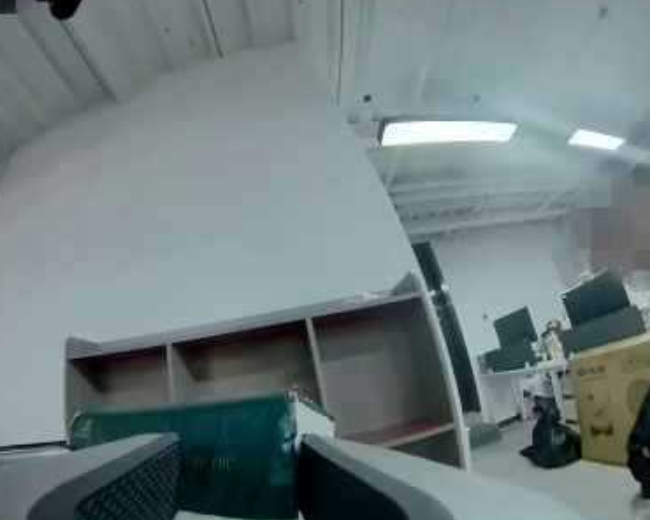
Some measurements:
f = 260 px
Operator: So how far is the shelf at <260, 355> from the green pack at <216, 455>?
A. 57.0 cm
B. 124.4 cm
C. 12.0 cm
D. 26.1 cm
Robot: A
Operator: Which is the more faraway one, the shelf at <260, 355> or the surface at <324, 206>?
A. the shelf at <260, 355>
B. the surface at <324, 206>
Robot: B
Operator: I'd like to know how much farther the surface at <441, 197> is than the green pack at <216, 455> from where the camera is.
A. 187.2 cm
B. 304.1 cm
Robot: B
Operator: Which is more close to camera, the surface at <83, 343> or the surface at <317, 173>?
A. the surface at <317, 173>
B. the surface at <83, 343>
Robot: B
